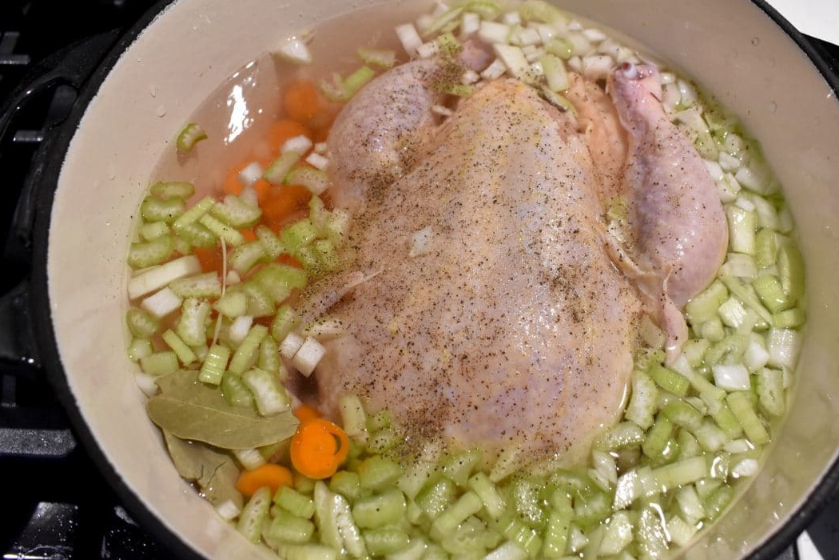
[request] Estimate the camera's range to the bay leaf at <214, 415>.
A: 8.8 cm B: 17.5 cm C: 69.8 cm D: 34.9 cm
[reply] D: 34.9 cm
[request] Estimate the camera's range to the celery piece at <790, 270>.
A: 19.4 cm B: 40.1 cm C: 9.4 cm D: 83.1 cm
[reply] B: 40.1 cm
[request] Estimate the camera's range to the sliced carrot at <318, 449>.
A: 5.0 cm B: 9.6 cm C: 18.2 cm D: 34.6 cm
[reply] D: 34.6 cm
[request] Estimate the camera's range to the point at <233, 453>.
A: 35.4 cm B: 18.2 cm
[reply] A: 35.4 cm
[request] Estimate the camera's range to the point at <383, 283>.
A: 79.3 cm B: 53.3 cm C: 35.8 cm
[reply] C: 35.8 cm
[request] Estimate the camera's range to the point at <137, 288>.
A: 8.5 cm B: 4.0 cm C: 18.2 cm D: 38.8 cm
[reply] D: 38.8 cm
